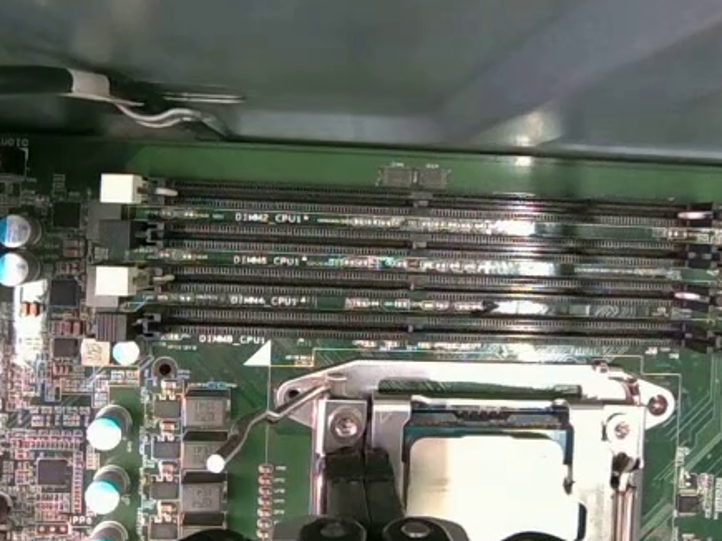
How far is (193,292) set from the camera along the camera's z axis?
0.518ft

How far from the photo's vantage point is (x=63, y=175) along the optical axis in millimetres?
154

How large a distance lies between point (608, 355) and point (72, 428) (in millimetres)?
136

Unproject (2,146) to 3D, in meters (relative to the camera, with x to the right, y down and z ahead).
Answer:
(-0.086, -0.030, 0.151)

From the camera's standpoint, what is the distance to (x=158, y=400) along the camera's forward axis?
16.1 centimetres

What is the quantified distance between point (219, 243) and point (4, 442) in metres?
0.07

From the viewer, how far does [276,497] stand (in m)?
0.17

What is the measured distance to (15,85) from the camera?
100 millimetres

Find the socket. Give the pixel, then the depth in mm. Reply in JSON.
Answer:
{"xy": [483, 412], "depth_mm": 168}

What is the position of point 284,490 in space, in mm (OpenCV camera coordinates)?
(-19, 55, 167)

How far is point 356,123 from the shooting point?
0.513 ft

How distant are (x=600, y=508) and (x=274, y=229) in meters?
0.11

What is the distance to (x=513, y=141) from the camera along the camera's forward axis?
15.5 centimetres

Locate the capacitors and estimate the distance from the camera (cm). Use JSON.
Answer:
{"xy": [108, 428], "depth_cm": 15.2}

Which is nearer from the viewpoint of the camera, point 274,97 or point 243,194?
point 274,97

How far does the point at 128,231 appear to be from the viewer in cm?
13.9

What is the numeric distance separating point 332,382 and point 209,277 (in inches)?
1.56

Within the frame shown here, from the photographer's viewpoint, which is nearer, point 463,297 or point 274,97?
point 274,97
